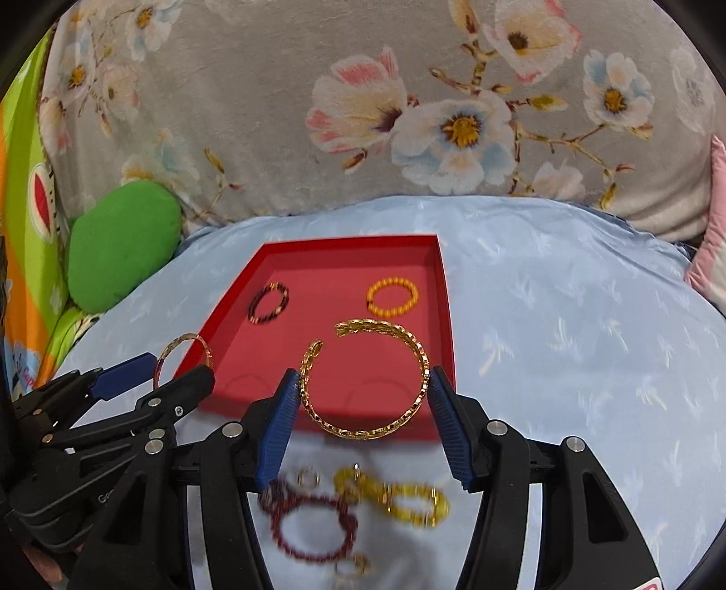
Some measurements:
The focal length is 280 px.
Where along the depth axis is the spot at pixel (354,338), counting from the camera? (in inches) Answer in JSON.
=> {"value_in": 11.3}
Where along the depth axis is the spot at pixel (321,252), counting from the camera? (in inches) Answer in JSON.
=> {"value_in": 14.6}
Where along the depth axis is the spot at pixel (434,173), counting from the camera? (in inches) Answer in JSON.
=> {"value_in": 18.1}
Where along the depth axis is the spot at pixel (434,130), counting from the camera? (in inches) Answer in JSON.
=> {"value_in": 15.4}
